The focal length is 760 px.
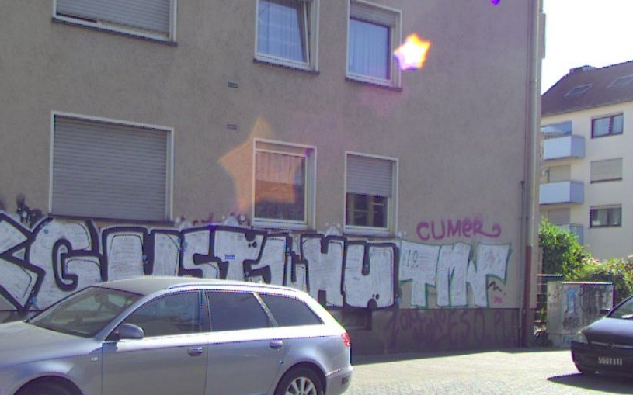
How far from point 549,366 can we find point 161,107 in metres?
7.78

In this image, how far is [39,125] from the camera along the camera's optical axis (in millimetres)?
10605

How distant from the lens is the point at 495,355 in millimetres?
14949

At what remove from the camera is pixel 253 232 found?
13181 millimetres

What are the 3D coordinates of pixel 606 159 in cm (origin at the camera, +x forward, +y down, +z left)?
(5315, -208, -1754)

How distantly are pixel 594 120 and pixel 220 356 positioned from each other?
50.8 metres

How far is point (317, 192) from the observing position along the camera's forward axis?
14.2 meters

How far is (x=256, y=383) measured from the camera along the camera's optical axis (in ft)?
24.6

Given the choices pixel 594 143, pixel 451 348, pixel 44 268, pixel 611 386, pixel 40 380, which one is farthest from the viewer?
pixel 594 143

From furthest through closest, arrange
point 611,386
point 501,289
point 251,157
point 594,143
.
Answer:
point 594,143, point 501,289, point 251,157, point 611,386

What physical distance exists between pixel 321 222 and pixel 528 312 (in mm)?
6496

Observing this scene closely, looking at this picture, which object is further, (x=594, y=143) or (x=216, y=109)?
(x=594, y=143)

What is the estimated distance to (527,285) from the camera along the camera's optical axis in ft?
59.9

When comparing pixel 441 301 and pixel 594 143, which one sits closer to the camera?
pixel 441 301

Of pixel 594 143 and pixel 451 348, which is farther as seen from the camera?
pixel 594 143

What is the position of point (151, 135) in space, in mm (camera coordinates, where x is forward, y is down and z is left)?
(11984, -962, 2616)

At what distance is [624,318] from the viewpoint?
1334 centimetres

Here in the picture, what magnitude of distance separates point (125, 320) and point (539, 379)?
7530mm

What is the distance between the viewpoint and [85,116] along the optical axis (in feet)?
36.7

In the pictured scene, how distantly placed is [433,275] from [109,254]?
7.31 metres

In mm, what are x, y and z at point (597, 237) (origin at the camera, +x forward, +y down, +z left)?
(52910, 2616, -17139)

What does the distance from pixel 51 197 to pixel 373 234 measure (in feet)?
21.5

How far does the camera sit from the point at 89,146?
36.8 feet
